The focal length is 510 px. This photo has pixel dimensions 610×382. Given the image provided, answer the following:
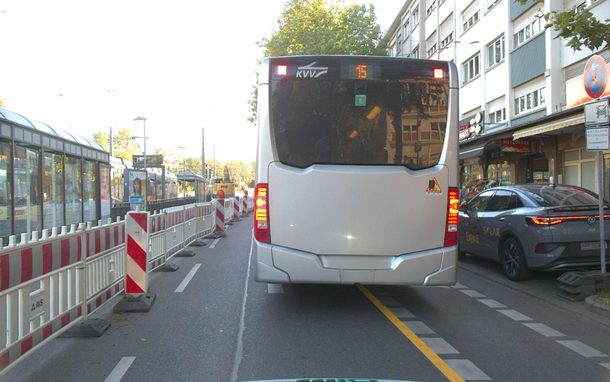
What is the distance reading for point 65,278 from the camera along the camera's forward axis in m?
4.93

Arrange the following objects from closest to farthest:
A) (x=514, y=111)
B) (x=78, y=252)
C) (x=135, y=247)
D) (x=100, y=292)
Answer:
(x=78, y=252)
(x=100, y=292)
(x=135, y=247)
(x=514, y=111)

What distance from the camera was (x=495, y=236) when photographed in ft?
31.5

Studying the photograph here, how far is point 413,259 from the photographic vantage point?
6.08 metres

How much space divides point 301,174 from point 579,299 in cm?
438

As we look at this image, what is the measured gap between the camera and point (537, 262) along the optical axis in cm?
835

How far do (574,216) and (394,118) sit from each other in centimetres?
396

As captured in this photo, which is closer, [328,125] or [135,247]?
[328,125]

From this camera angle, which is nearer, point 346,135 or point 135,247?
point 346,135

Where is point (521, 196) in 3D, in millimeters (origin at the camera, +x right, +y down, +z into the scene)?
(3746, 153, 9101)

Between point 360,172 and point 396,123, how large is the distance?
70 cm

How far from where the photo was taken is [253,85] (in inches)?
1860

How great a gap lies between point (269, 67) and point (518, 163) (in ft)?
63.0

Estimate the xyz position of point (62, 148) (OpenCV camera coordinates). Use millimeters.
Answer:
(-5887, -881, 12193)

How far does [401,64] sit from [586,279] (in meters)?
4.04

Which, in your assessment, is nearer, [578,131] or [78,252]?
[78,252]

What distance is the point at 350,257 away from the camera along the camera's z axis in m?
6.14

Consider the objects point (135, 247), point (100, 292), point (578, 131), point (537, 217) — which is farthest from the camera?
point (578, 131)

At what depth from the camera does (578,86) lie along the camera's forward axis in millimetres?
14614

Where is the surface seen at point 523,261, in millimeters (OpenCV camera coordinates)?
(3599, 1184, 8640)

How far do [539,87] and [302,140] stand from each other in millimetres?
17484

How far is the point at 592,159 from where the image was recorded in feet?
57.9

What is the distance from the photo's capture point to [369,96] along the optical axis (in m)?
6.09
